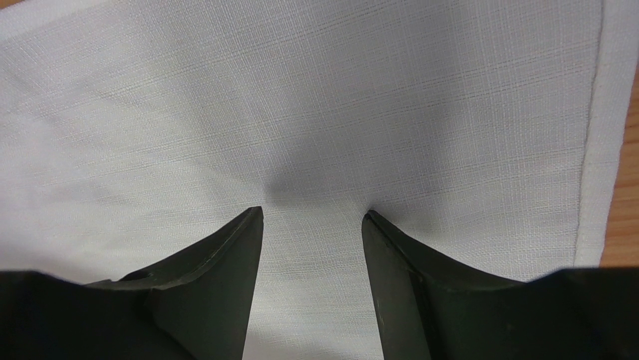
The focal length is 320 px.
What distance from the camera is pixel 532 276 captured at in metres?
0.144

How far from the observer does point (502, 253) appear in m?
0.143

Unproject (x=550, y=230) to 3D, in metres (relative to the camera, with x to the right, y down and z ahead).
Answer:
(0.098, 0.022, 0.133)

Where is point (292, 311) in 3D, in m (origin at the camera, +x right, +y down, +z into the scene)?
(-0.014, 0.079, 0.191)

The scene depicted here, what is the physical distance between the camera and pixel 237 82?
0.439 ft

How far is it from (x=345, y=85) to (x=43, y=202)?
0.198m

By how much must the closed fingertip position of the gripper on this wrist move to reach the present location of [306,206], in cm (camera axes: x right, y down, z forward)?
(-0.4, -0.4, 0.5)

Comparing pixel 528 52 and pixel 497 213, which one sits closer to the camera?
pixel 528 52

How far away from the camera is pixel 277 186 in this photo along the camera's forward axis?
153mm

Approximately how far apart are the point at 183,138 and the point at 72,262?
0.144 m

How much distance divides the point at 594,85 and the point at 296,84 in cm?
10.4

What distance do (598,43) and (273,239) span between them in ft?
0.494

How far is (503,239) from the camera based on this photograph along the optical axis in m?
0.140

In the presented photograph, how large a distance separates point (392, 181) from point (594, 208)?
3.09 inches

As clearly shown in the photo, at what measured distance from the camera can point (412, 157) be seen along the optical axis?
0.432 ft

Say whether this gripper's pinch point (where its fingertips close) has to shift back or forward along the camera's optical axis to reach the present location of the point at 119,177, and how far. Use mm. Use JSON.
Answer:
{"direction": "forward", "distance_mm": 23}

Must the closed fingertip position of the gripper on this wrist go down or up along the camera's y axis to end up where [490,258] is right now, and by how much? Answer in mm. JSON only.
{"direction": "down", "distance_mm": 19}

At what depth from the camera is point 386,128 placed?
129 millimetres

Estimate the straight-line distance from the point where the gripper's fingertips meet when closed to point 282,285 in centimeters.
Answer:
5.7

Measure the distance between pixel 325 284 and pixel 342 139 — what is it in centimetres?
8.4

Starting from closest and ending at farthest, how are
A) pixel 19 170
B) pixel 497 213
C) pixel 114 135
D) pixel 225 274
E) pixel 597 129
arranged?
pixel 225 274
pixel 597 129
pixel 497 213
pixel 114 135
pixel 19 170

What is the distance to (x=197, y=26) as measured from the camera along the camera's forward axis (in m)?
0.127

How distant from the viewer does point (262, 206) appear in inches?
6.29

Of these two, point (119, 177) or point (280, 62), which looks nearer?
point (280, 62)

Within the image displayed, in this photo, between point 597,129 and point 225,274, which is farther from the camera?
point 597,129

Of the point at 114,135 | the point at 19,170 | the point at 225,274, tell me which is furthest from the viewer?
the point at 19,170

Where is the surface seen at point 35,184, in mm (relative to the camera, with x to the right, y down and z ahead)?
(-166, 3, 189)
